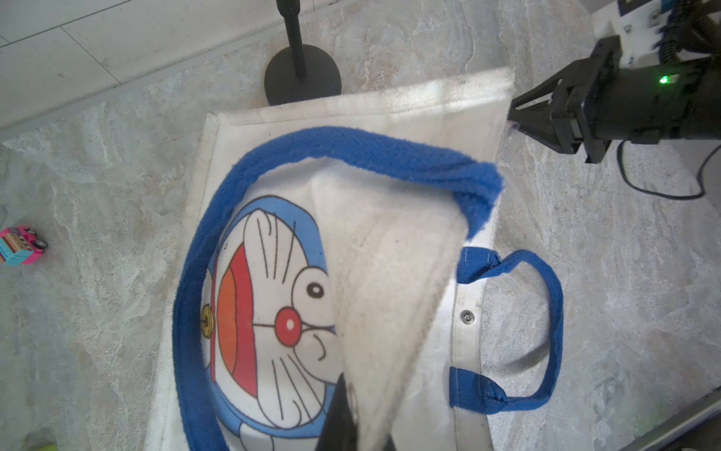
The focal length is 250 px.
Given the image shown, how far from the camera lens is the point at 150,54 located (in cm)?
36.8

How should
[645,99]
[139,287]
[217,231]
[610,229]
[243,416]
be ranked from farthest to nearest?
[610,229], [139,287], [645,99], [217,231], [243,416]

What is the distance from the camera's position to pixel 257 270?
134 millimetres

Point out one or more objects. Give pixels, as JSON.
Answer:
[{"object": "snap", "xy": [467, 318]}]

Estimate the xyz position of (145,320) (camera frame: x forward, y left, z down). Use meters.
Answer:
(0.320, 0.263, 0.103)

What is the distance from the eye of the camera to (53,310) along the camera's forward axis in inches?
12.53

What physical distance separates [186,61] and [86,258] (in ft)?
0.958

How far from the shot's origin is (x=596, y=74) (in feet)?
0.737

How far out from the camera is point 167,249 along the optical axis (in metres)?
0.334

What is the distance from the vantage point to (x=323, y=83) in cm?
36.1

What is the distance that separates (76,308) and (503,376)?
1.809 ft

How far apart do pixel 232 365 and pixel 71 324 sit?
0.348m

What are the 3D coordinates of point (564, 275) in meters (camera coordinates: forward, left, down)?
(0.347, -0.292, 0.055)

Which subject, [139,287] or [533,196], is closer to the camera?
[139,287]

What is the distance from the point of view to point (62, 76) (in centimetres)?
34.6

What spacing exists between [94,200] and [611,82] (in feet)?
1.967

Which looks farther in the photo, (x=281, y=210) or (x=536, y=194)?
(x=536, y=194)

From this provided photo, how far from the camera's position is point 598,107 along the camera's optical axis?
233mm
